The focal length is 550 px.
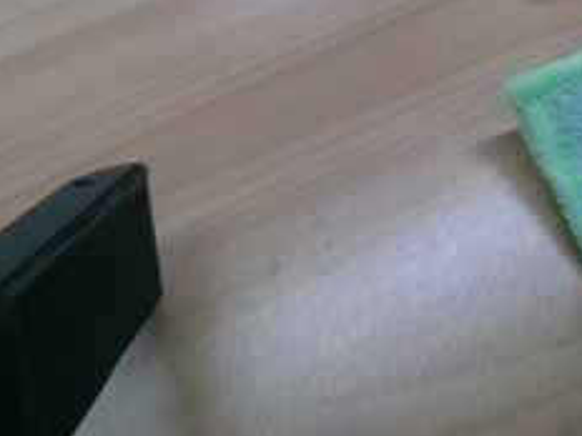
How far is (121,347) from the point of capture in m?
0.084

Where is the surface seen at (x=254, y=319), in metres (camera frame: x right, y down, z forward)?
(-0.006, 0.018, 0.101)

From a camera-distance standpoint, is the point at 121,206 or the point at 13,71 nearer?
the point at 121,206

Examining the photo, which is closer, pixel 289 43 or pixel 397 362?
pixel 397 362

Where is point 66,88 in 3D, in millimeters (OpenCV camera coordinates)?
(-49, -29, 128)

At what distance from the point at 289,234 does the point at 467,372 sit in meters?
0.041

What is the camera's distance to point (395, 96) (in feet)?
0.376

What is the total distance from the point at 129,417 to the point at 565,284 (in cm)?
8.0

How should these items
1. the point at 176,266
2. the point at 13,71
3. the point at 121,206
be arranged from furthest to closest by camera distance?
the point at 13,71 > the point at 176,266 > the point at 121,206

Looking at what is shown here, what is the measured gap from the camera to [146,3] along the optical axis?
13.5 centimetres

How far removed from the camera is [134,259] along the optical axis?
8.6 cm

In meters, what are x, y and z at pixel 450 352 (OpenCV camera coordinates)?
(0.028, 0.024, 0.093)

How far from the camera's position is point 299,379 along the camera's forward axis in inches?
3.77

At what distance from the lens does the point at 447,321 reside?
95 millimetres

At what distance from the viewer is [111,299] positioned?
81 millimetres

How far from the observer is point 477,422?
8.8 cm

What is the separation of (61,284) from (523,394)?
0.072 metres

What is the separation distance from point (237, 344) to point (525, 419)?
0.167 ft

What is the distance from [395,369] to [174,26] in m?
0.092

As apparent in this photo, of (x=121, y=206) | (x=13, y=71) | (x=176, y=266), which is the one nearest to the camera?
(x=121, y=206)

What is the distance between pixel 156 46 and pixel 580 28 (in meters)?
0.097

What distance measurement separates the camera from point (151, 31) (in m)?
0.131

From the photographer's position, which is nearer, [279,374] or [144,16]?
[279,374]
